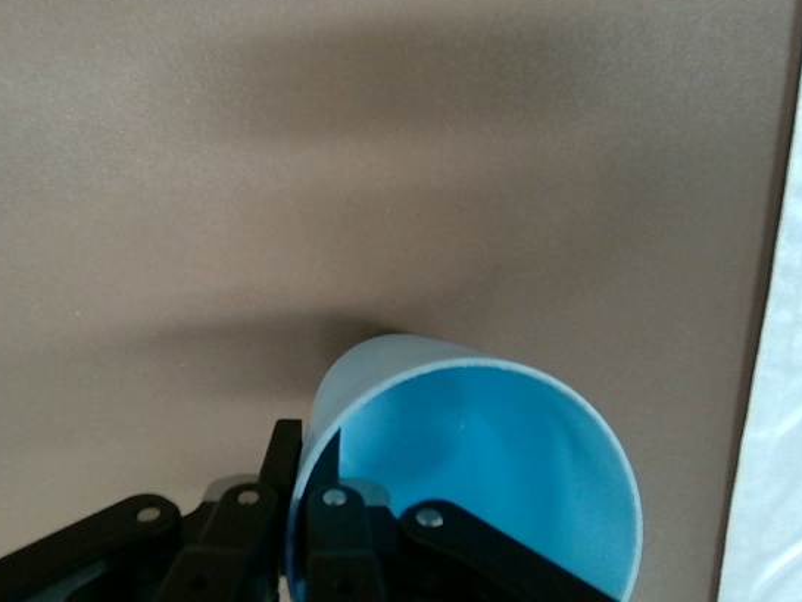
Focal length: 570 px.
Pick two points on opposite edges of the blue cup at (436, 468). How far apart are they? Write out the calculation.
True size ≈ 8.1 cm
Edge pixels: (299, 469), (630, 467)
Size in the image = √((630 - 299)² + (469 - 467)²) = 331 px
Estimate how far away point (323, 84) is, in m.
0.176
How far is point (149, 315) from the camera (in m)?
0.195
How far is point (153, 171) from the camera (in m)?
0.182
